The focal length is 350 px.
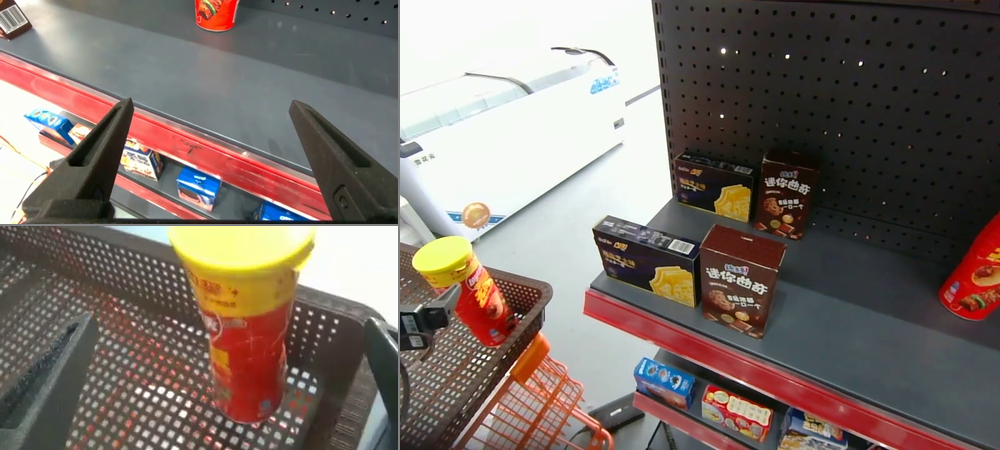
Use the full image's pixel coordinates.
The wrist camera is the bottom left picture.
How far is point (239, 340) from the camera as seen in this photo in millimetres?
201

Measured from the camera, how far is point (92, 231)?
39.8 cm

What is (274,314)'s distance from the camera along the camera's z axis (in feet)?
0.608

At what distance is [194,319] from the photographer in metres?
0.396

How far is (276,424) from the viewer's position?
328 millimetres

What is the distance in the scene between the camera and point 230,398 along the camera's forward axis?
278 mm

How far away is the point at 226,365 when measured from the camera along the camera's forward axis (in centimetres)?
23.4
